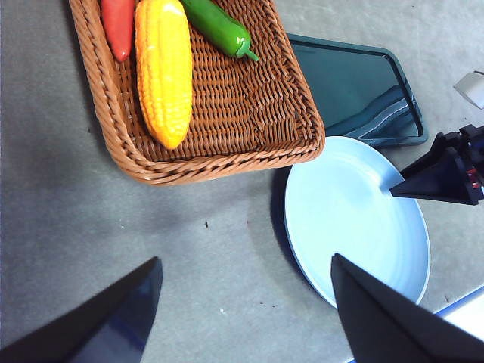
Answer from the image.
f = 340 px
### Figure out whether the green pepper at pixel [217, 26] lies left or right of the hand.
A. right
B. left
B. left

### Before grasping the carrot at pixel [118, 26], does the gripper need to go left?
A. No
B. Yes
B. Yes

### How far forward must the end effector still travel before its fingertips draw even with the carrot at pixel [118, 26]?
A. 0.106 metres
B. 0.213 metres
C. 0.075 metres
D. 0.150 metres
B. 0.213 metres

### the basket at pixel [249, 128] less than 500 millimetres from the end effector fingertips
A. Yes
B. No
A. Yes

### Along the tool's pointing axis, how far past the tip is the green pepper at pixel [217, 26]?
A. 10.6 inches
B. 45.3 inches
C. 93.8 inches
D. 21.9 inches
A. 10.6 inches

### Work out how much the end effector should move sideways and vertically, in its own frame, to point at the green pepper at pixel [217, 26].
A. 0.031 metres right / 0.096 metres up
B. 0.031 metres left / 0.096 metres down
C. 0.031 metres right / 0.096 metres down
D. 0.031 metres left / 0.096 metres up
D. 0.031 metres left / 0.096 metres up

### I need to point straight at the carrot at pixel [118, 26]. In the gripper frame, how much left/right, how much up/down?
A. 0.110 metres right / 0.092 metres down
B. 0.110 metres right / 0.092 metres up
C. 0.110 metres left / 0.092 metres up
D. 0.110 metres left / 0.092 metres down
C. 0.110 metres left / 0.092 metres up

